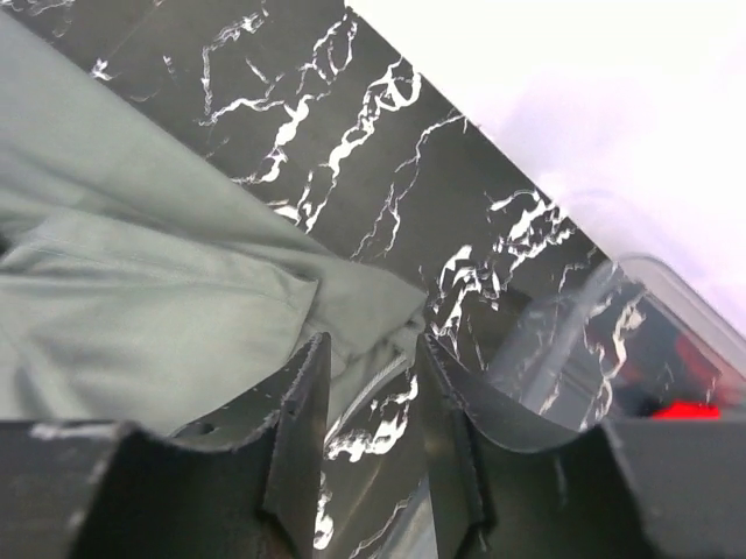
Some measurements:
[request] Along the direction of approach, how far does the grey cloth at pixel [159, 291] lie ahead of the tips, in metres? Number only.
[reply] 0.077
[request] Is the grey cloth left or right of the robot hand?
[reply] left
